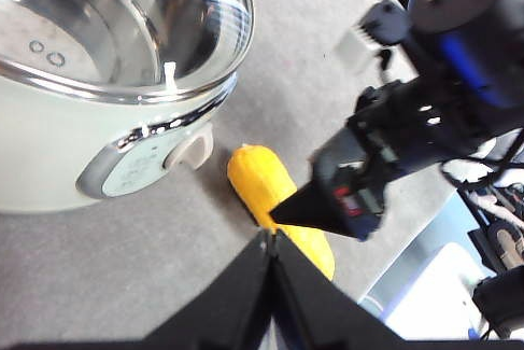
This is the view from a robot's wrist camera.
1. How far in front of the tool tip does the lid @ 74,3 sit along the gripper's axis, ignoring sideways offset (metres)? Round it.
Approximately 0.28 metres.
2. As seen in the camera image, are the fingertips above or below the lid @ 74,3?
In the camera image, the fingertips are below the lid @ 74,3.
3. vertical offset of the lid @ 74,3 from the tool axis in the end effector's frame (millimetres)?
You'd move 43 millimetres up.
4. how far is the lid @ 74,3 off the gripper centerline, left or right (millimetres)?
Roughly 151 millimetres to the left.
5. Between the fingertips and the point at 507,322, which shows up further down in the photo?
In the photo, the point at 507,322 appears further down.
